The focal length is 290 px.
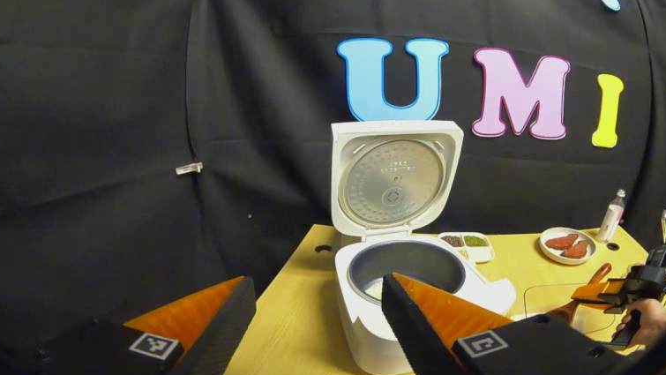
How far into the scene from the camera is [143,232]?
67.5cm

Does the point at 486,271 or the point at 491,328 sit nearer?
the point at 491,328

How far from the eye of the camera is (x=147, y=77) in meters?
0.61

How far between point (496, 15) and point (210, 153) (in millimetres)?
1073

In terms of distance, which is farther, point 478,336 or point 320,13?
point 320,13

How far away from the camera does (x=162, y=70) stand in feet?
2.16

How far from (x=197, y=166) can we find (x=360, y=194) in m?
0.60

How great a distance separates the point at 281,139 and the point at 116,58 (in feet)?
1.88

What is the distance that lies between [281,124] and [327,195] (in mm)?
297

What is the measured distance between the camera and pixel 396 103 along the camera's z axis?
777mm

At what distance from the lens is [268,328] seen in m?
0.48

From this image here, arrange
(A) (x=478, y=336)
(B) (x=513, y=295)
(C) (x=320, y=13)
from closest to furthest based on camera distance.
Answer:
(A) (x=478, y=336), (B) (x=513, y=295), (C) (x=320, y=13)

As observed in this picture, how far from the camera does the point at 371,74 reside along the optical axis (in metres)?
0.76

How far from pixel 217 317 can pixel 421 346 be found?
3.24 inches

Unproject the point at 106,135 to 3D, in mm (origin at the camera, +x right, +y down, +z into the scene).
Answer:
(-570, -128, 531)

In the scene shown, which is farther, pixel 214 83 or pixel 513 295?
pixel 214 83

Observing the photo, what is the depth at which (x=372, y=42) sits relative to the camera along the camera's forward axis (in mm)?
717

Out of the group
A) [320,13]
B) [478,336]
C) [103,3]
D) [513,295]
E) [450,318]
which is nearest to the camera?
[478,336]

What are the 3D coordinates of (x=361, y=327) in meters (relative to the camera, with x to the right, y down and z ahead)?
(0.041, 0.215, 0.335)

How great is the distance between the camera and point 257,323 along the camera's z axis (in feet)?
1.62

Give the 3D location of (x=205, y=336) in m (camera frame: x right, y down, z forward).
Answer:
(-0.045, 0.066, 0.084)

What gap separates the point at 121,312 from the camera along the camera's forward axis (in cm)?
57.1

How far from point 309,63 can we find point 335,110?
7.31 inches
